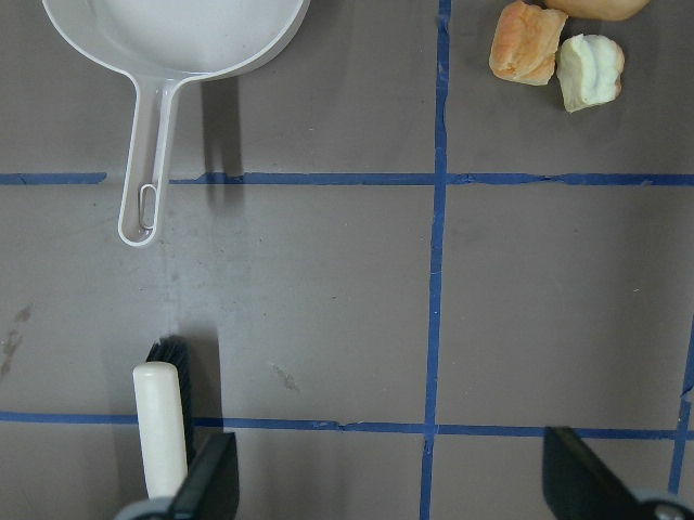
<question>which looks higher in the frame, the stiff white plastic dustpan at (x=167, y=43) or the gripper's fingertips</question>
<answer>The stiff white plastic dustpan at (x=167, y=43)</answer>
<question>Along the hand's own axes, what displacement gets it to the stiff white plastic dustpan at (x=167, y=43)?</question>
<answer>Left: 17.0 cm; up: 21.3 cm; forward: 30.0 cm</answer>
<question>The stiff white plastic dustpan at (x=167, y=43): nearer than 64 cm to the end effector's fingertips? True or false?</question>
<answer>True</answer>
